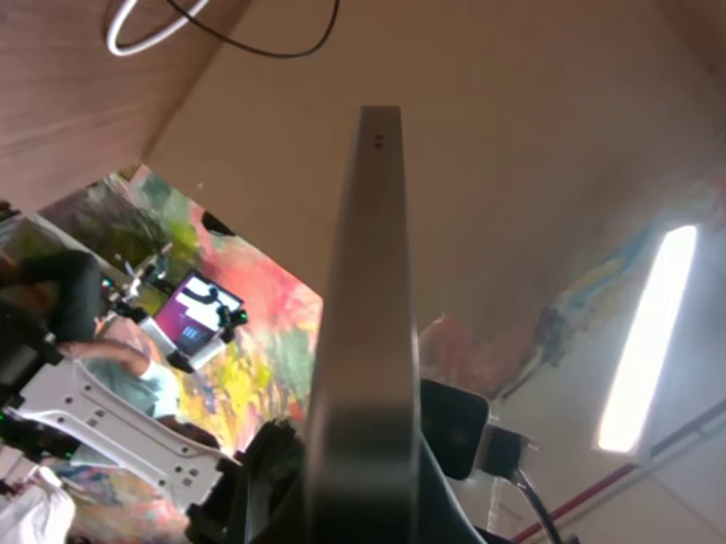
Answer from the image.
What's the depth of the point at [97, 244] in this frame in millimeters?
2487
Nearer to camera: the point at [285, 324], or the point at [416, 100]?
point at [416, 100]
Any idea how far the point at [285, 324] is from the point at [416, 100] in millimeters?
1976
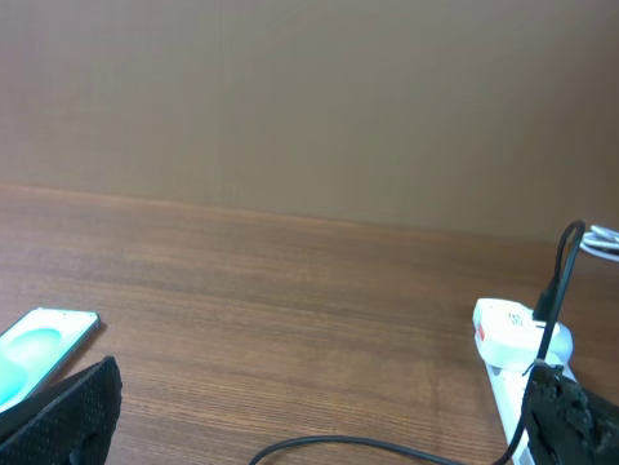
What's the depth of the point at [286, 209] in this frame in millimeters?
650
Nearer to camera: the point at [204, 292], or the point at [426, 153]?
point at [204, 292]
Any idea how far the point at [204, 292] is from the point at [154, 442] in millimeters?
182
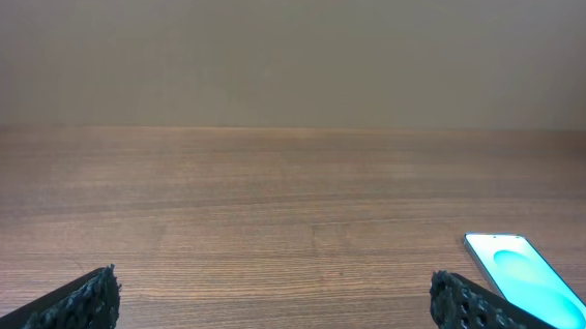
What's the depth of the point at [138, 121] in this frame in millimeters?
602
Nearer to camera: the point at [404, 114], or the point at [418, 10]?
point at [418, 10]
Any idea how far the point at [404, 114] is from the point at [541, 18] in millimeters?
269
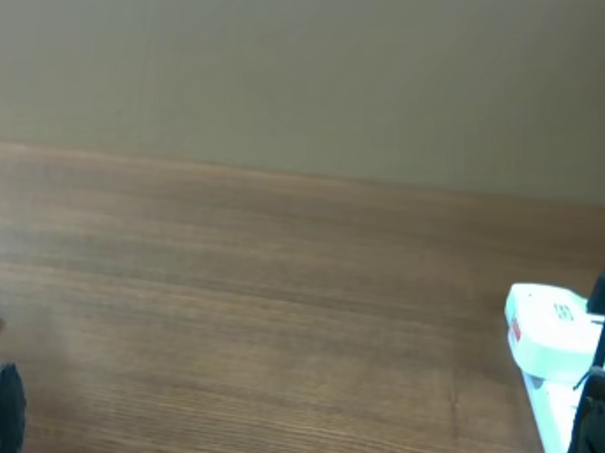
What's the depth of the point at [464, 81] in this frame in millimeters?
575
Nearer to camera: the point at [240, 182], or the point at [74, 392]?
point at [74, 392]
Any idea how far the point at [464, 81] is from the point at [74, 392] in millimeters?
452
